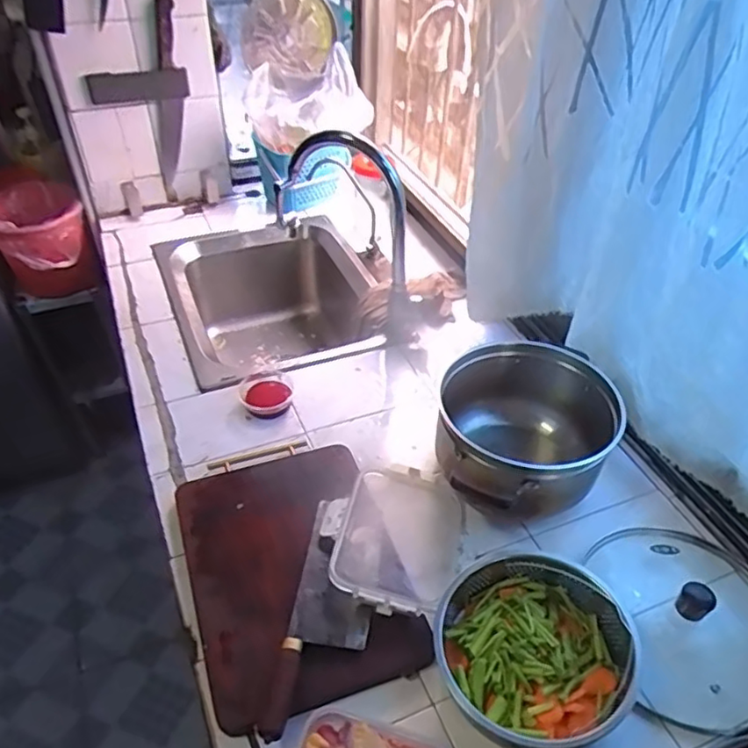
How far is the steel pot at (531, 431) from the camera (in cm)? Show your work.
Opposite edges: (435, 430), (625, 430)
Actual size ≈ 25.8 cm
Apparent size = 625 - 435 = 190 px
Focal length ≈ 620 px
Depth = focal length × actual size / apparent size = 620 × 25.8 / 190 = 84.2 cm
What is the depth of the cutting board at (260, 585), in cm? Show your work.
Opposite edges: (243, 467), (329, 704)
Actual size ≈ 31.1 cm
Apparent size = √((329 - 243)² + (704 - 467)²) = 252 px
Depth = focal length × actual size / apparent size = 620 × 31.1 / 252 = 76.5 cm
